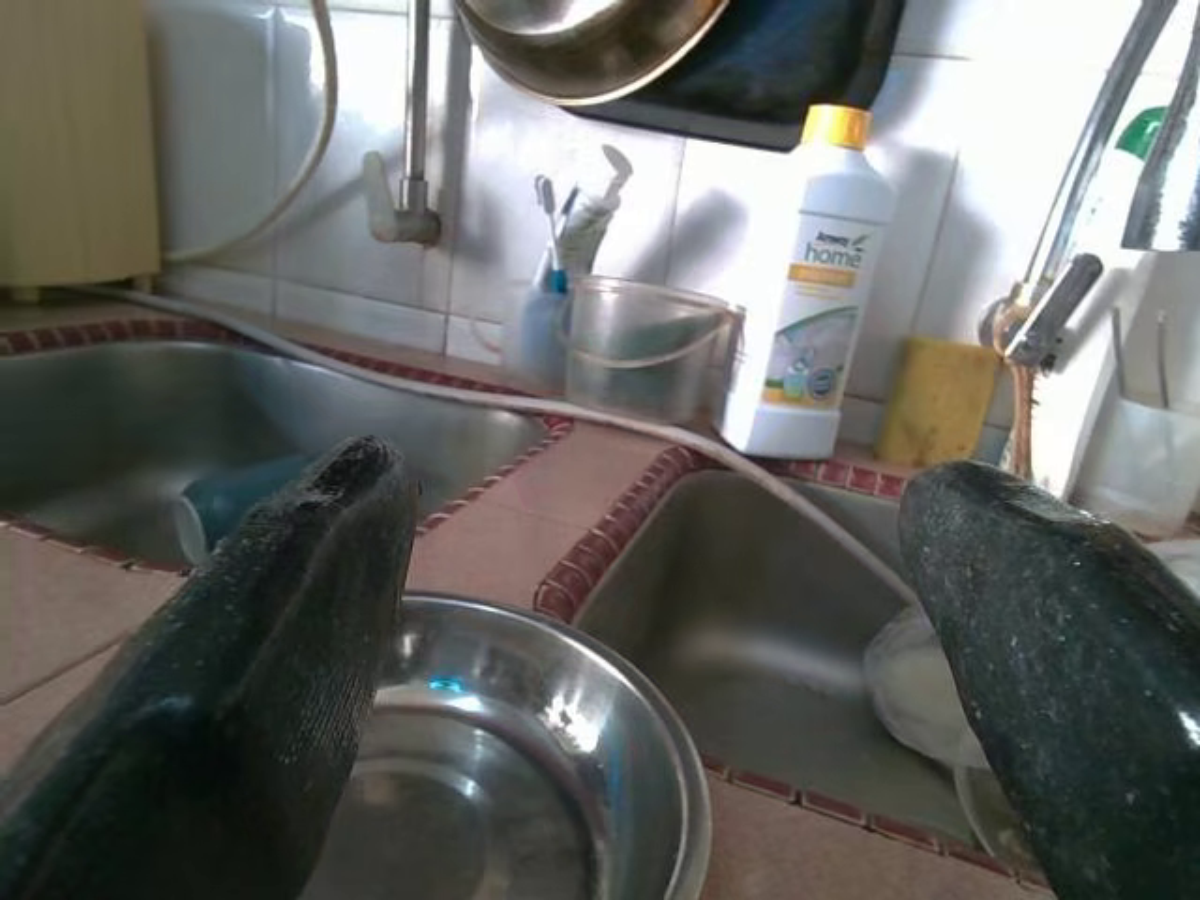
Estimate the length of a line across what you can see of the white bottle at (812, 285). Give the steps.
True size ≈ 22.2 cm
Opposite edges: (770, 455), (857, 110)
Size in the image = √((857 − 770)² + (455 − 110)²) = 356 px
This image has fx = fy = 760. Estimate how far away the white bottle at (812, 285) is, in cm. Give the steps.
Distance from the camera = focal length × true size / size in the image = 760 × 22.2 / 356 = 47.4 cm
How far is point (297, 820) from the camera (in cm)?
6.6
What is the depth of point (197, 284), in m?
0.741
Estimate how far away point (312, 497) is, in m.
0.076
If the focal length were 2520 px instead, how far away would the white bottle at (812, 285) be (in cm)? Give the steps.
Distance from the camera = focal length × true size / size in the image = 2520 × 22.2 / 356 = 157.1 cm
